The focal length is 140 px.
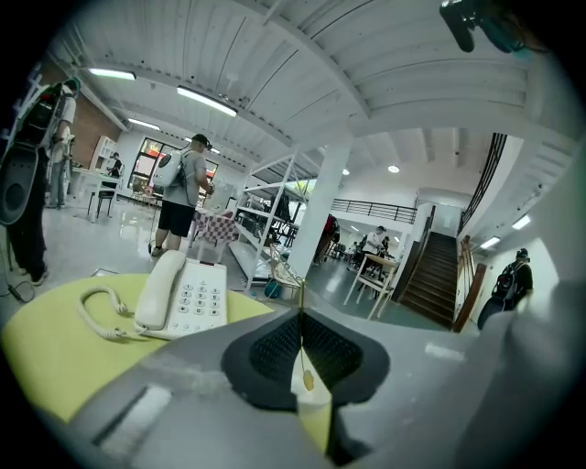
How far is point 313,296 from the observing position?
5.186ft

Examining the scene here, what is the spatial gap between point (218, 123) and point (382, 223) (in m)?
6.218

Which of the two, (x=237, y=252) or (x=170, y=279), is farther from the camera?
(x=237, y=252)

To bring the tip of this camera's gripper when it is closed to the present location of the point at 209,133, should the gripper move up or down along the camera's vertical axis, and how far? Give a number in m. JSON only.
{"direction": "up", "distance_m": 3.052}

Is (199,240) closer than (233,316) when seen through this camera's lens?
No

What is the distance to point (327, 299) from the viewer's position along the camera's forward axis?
1.616 meters

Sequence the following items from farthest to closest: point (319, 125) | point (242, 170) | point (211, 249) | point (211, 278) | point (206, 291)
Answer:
point (242, 170) → point (211, 249) → point (319, 125) → point (211, 278) → point (206, 291)

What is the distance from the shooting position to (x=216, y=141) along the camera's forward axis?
3.268 meters

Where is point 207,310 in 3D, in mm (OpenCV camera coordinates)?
(-160, 134, 209)

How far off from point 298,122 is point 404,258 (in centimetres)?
325.5

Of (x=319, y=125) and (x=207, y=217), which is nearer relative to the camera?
(x=207, y=217)

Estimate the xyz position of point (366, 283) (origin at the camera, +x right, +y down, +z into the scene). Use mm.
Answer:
(766, 506, 1350)

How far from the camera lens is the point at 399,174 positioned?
468.8 centimetres

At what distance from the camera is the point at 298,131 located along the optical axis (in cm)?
235.9

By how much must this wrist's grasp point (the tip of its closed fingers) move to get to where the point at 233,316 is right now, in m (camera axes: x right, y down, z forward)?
(-0.146, 0.123, 0.154)

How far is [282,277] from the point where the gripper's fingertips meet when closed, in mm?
1235

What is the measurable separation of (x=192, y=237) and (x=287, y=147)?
278.9 cm

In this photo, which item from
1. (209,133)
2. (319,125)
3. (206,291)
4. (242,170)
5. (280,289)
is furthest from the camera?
(242,170)

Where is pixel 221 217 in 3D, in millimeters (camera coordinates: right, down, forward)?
(-1004, -259, 1721)

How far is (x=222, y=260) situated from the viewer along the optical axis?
212.1cm

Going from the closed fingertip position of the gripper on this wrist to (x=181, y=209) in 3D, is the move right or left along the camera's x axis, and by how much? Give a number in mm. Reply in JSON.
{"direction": "left", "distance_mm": 1250}

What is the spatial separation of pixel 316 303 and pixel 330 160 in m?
1.855

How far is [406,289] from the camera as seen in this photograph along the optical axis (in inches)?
91.76

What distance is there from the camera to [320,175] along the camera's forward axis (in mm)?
1782

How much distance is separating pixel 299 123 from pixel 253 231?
2.136m

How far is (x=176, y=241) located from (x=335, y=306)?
6.599 ft

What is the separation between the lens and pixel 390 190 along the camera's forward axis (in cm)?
494.8
